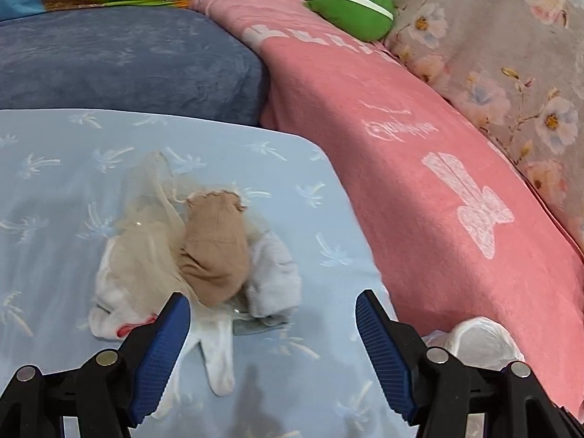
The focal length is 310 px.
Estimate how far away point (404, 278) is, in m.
0.474
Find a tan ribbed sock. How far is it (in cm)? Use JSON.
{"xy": [216, 255], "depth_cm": 21.5}
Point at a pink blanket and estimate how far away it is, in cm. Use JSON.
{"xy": [462, 239], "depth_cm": 40.6}
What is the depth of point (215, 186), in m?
0.342
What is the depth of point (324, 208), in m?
0.390
